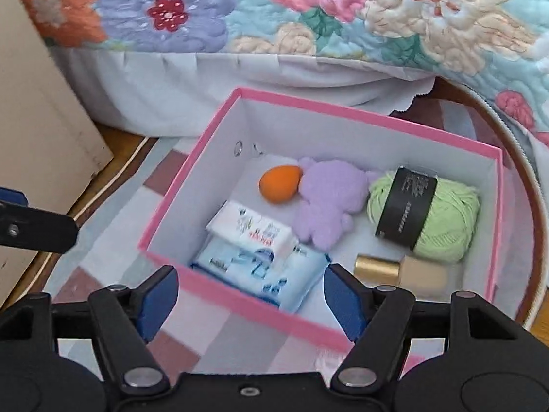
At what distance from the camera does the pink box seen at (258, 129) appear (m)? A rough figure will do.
Roughly 0.42 m.
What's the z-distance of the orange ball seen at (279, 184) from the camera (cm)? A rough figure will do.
Its depth is about 40 cm.
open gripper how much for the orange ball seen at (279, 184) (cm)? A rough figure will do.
Maybe 4 cm.
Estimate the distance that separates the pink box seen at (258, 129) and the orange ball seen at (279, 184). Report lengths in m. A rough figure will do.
Estimated: 0.07 m.
